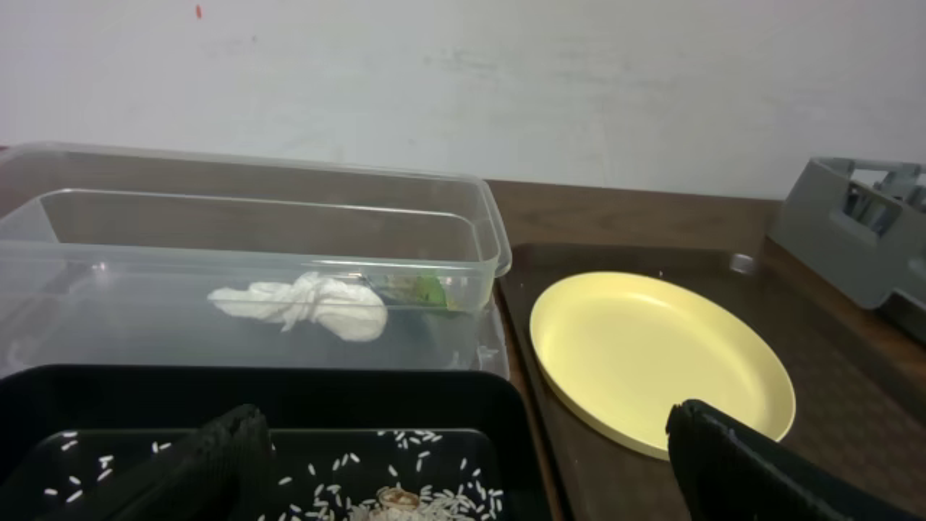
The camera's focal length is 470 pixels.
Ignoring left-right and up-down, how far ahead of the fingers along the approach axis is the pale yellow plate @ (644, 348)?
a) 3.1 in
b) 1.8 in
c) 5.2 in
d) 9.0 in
d
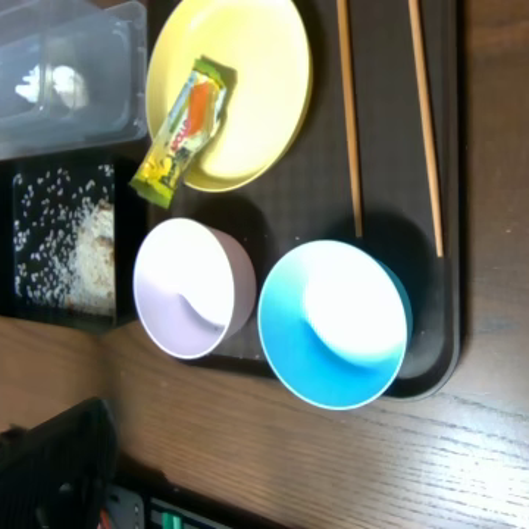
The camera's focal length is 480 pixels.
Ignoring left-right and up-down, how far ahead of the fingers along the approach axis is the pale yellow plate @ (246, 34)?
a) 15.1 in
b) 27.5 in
a
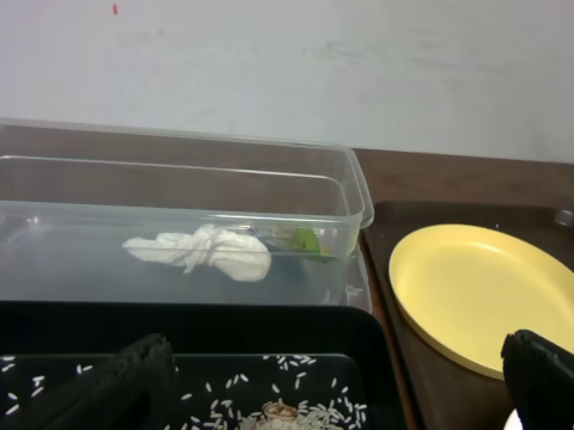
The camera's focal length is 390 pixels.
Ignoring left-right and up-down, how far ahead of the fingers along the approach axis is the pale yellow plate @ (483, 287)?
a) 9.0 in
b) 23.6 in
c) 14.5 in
a
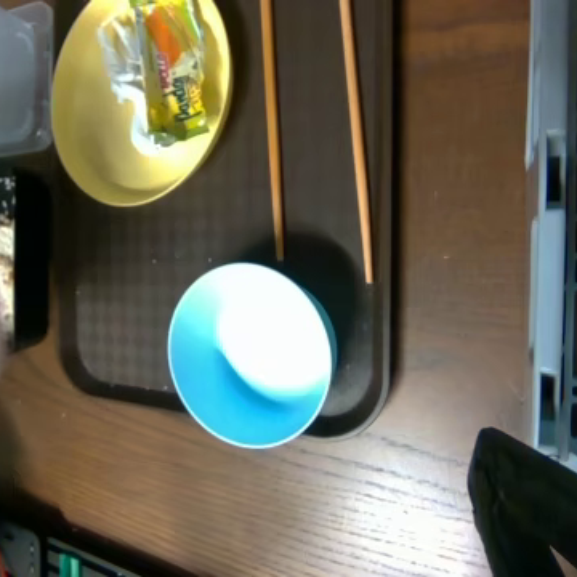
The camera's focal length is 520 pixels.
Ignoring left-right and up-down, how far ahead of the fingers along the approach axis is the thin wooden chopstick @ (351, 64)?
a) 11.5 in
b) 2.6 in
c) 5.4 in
a
